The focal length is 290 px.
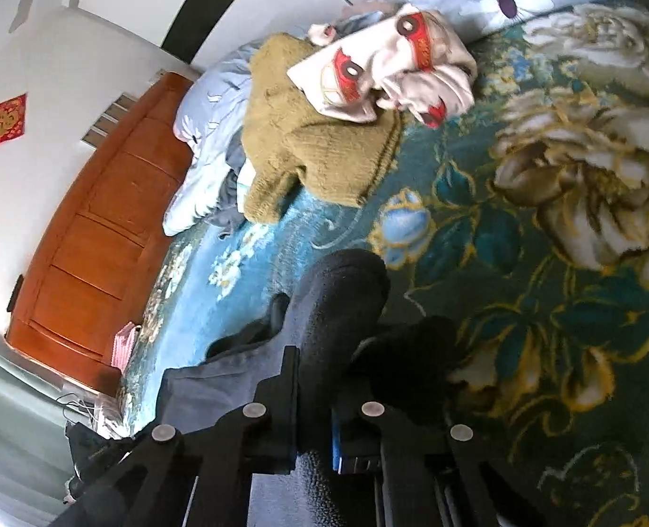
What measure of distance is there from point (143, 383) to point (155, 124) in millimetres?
1253

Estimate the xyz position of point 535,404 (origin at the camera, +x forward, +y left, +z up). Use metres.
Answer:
(0.101, -0.106, -0.067)

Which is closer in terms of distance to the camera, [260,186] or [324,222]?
[324,222]

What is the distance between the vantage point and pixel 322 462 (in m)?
0.079

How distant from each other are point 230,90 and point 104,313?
1.001 meters

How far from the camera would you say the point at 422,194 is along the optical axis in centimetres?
23.4

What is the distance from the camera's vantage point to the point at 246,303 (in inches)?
15.26

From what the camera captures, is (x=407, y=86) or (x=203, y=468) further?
(x=407, y=86)

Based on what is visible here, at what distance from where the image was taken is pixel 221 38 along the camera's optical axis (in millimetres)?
1274

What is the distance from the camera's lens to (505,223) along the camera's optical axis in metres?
0.161

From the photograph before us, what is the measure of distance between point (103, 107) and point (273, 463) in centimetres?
186.9

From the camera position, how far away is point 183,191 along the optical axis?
98.8 centimetres

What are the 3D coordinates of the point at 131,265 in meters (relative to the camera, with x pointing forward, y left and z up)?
(1.042, 0.822, 0.002)

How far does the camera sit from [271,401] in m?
0.085

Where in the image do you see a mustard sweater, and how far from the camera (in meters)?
(309, 143), 0.332 meters

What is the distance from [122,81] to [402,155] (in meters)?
1.874

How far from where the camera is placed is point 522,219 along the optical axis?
15.3 cm

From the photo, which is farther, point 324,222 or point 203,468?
point 324,222
